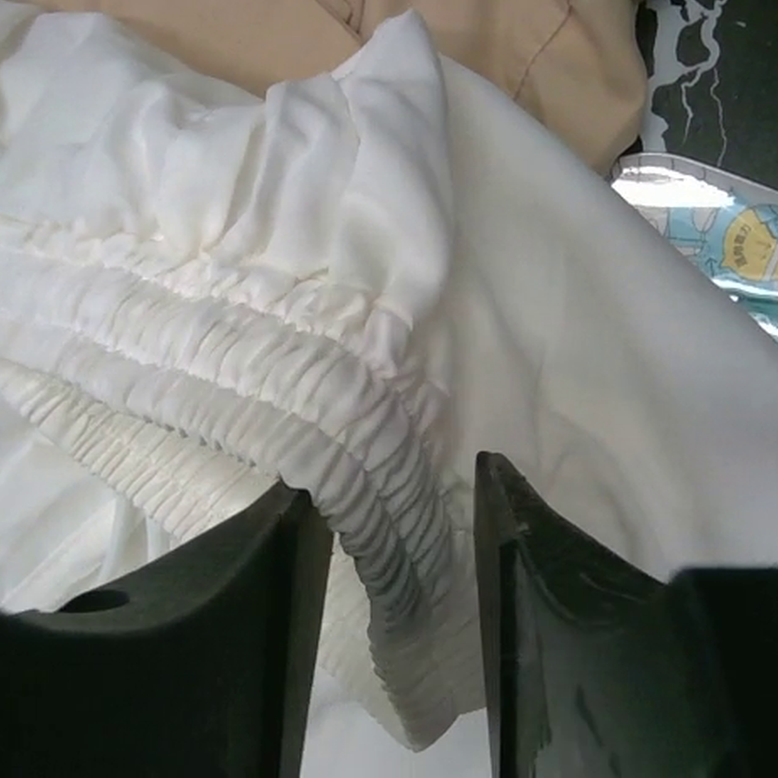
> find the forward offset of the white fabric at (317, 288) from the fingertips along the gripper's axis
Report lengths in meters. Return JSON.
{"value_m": 0.026}
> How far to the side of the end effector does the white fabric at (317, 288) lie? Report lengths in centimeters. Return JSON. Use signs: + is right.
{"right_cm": -1.7}
